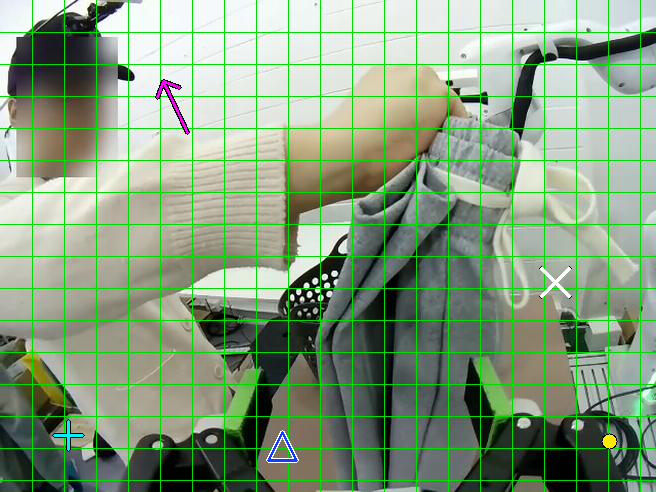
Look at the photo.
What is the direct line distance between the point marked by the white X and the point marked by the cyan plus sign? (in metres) roughly 3.03 m
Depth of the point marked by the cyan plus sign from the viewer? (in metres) roughly 1.76 m
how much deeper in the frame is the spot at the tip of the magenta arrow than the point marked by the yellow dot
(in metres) roughly 1.39 m
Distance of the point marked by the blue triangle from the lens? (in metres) roughly 0.59 m
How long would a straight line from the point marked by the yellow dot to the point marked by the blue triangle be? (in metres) roughly 0.65 m
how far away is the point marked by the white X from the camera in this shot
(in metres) roughly 1.66 m
